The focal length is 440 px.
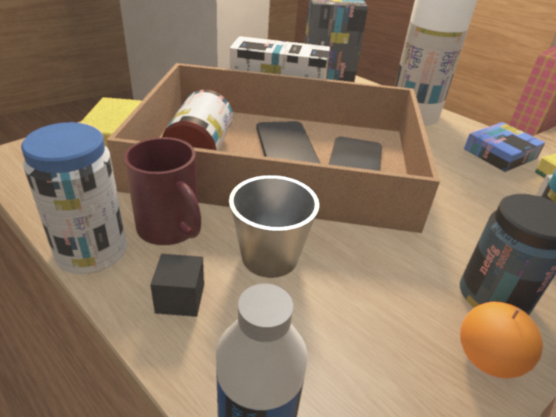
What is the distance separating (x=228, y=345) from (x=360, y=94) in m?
0.54

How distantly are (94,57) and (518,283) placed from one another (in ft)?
8.96

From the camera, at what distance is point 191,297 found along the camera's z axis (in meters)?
0.40

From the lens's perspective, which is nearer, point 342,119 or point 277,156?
point 277,156

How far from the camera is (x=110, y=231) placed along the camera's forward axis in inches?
16.77

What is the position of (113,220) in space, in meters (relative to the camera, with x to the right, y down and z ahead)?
(-0.160, 0.011, 0.426)

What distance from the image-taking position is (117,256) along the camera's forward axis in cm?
44.9

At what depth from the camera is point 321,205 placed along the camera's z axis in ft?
1.73

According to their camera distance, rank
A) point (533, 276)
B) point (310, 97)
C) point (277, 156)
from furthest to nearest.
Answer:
point (310, 97)
point (277, 156)
point (533, 276)

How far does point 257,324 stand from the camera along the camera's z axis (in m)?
0.23

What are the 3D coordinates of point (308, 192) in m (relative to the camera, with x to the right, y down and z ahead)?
(0.031, -0.016, 0.453)

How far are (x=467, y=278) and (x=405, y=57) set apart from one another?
0.42 metres

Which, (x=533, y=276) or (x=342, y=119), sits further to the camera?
(x=342, y=119)

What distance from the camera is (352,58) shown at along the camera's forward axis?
2.624 feet

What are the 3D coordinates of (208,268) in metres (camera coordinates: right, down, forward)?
(-0.073, 0.063, 0.462)

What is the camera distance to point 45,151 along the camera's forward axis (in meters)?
0.36

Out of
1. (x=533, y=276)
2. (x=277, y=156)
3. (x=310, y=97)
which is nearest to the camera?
(x=533, y=276)

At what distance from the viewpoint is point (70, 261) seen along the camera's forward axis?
1.392ft

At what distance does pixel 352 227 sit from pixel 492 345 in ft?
0.69

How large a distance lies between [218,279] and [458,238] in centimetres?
28.7

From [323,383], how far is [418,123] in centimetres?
37.6

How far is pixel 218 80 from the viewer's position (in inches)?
28.17
